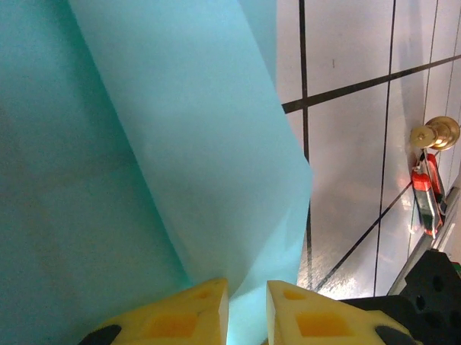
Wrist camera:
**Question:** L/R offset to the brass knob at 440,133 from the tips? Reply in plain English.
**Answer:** The left/right gap between the gripper fingers and the brass knob at 440,133 measures 0.165 metres right.

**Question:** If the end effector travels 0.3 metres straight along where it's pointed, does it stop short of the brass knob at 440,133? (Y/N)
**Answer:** N.

